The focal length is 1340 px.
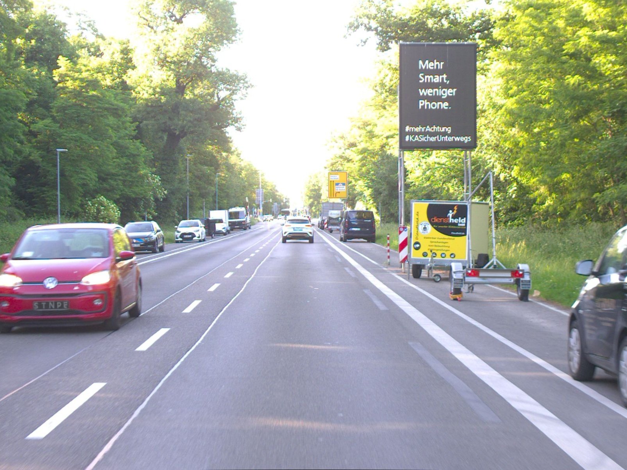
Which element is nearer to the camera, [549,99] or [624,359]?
[624,359]

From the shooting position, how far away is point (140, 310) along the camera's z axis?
1881 cm

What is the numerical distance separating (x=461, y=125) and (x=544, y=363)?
25.4 meters

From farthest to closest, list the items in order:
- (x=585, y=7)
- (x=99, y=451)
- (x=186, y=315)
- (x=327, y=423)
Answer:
(x=585, y=7) > (x=186, y=315) > (x=327, y=423) > (x=99, y=451)

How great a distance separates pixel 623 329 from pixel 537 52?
34626mm

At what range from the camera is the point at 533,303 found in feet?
80.2

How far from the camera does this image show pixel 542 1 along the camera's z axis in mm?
48805

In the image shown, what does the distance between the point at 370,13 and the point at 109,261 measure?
38475 mm

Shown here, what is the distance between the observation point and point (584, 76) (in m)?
39.3

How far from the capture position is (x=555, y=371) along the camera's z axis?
13.5 meters

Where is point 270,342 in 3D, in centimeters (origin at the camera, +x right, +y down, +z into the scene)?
(-50, 127, 1598)

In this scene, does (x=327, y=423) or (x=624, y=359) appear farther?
(x=624, y=359)

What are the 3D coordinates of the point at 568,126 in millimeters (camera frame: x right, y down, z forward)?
(8476, -3581, 44601)

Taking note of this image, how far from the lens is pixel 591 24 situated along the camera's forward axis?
42.7m

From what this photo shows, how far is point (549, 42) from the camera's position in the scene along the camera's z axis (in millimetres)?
40826

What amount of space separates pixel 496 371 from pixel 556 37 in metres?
29.9

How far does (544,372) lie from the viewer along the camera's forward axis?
13422 millimetres

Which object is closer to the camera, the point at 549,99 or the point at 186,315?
the point at 186,315

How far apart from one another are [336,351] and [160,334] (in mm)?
2941

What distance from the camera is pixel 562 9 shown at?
161 feet

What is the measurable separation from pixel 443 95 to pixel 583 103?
4.27 metres

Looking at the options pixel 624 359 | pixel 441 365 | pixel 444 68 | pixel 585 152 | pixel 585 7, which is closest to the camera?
pixel 624 359

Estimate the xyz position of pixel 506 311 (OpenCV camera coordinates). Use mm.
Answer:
(3211, 1269, 22382)
